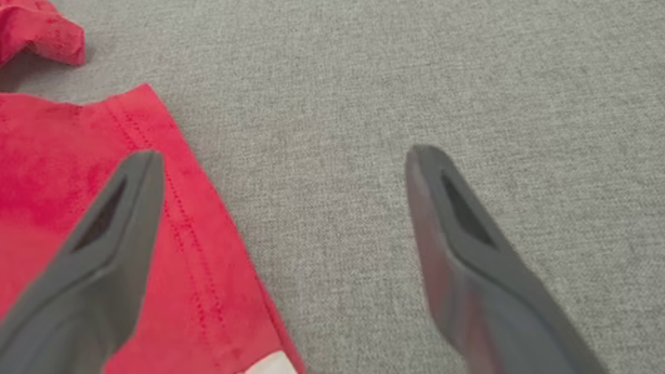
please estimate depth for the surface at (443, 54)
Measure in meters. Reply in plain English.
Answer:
0.245 m, roughly.
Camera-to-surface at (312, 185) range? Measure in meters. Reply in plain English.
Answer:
The camera is 0.207 m from the surface at (312, 185).
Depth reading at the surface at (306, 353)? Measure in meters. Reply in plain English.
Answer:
It's 0.166 m away.
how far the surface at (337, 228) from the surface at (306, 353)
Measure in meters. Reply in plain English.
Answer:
Approximately 0.043 m.
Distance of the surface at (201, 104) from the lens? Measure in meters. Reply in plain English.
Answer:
0.247 m.
